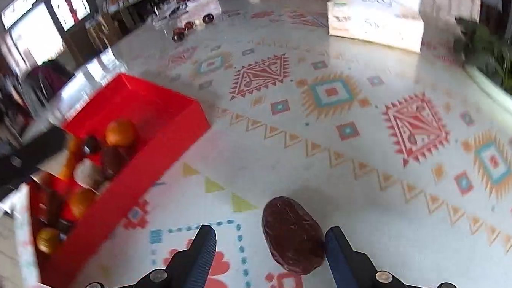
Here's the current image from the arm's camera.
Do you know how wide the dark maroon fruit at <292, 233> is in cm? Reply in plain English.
Close to 3.1 cm.

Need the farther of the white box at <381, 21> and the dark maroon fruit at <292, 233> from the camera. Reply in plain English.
It's the white box.

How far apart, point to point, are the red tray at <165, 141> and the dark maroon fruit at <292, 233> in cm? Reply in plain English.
Approximately 13.4 cm.

